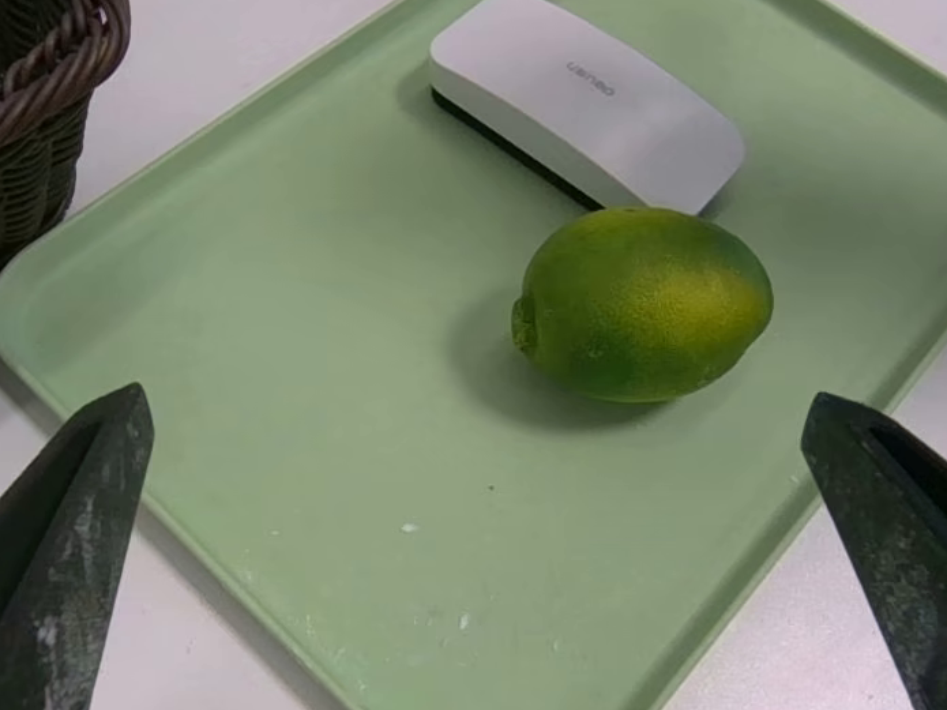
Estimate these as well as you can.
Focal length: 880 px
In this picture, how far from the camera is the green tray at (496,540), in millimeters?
The green tray at (496,540) sits about 296 mm away.
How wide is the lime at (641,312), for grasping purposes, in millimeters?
Close to 76 mm.
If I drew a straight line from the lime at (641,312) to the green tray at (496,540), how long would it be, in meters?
It comes to 0.088 m.
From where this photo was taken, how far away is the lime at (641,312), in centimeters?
Approximately 27.0 cm.
